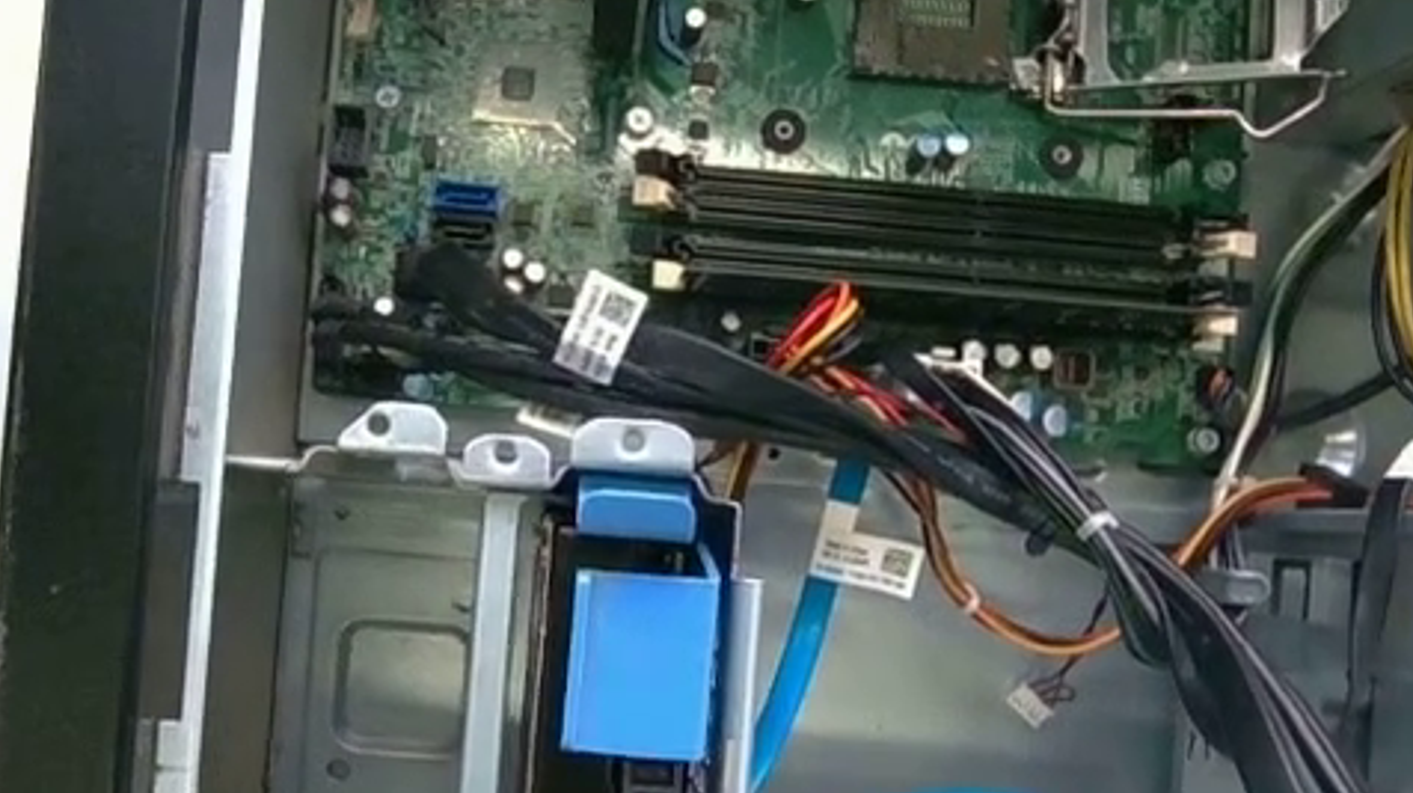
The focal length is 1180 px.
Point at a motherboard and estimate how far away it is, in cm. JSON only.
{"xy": [734, 25], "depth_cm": 31.4}
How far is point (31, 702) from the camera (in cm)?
15.0
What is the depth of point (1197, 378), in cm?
31.1
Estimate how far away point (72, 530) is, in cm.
15.1
